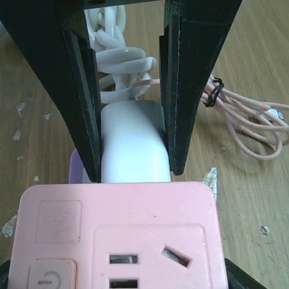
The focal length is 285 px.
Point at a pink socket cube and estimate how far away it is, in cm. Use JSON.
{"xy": [118, 269], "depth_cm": 7.6}
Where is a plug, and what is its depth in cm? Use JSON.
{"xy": [132, 145], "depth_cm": 10.9}
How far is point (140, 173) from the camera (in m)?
0.10
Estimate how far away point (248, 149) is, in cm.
18.2
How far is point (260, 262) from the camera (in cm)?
15.7
